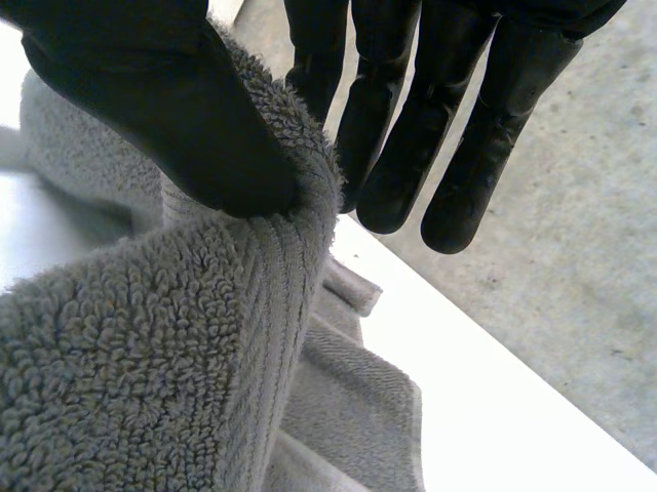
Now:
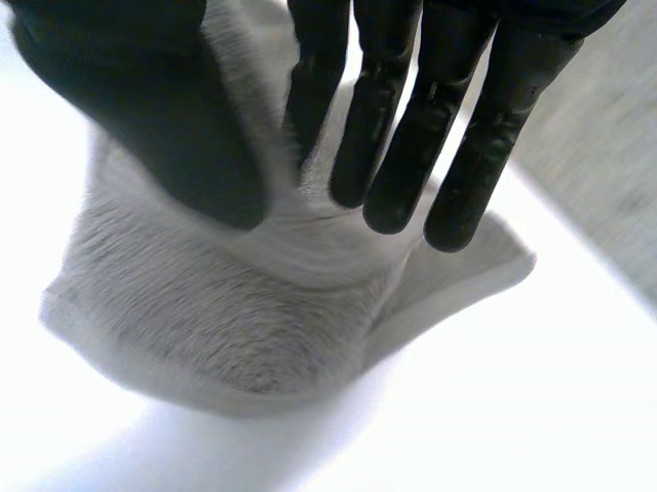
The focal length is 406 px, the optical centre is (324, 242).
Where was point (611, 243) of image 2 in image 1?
[492, 298]
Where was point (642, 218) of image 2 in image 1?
[509, 278]
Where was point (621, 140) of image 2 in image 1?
[486, 222]
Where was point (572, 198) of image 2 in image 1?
[460, 266]
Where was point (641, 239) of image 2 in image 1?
[511, 293]
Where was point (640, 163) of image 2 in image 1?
[500, 238]
